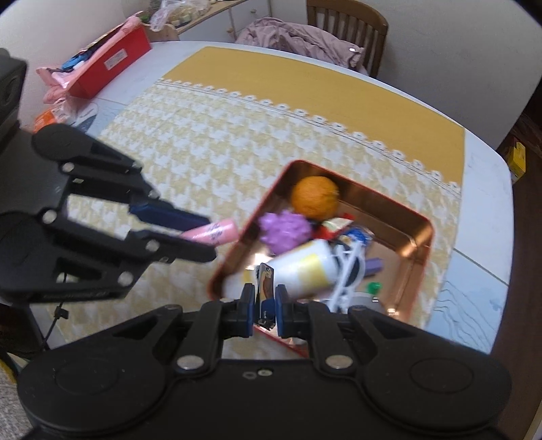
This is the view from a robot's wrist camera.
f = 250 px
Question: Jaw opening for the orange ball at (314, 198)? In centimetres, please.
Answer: about 5.5 centimetres

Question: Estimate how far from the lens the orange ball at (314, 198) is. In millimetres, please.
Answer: about 265 millimetres

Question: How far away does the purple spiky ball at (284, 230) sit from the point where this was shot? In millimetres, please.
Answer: about 257 millimetres

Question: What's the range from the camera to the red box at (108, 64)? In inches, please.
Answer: about 21.1 inches

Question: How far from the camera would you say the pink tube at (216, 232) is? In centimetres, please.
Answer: about 16.9 centimetres

